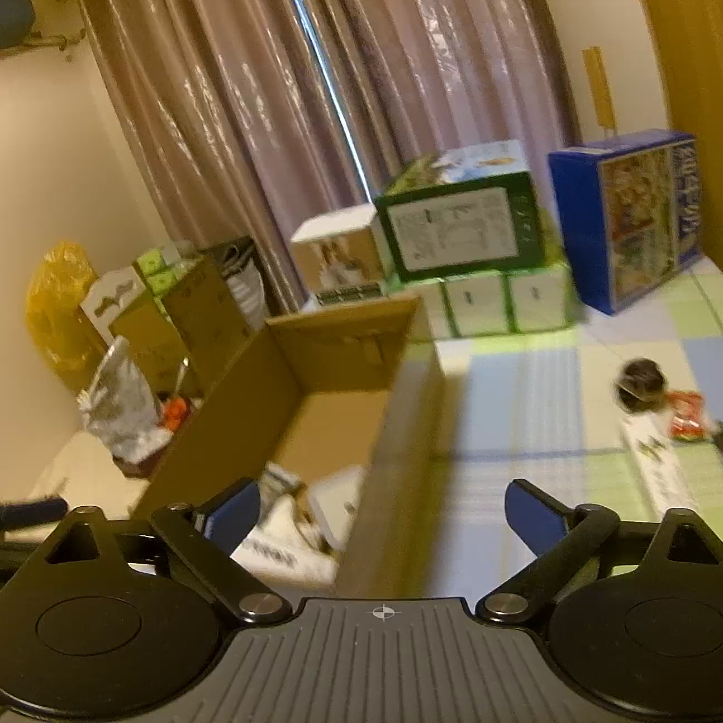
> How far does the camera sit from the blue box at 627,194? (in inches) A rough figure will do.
Roughly 18 in from the viewpoint.
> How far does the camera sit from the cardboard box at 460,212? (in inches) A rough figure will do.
Roughly 19 in from the viewpoint.
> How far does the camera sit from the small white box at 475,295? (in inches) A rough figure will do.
Roughly 22 in from the viewpoint.
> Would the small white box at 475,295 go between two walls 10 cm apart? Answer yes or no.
Yes.
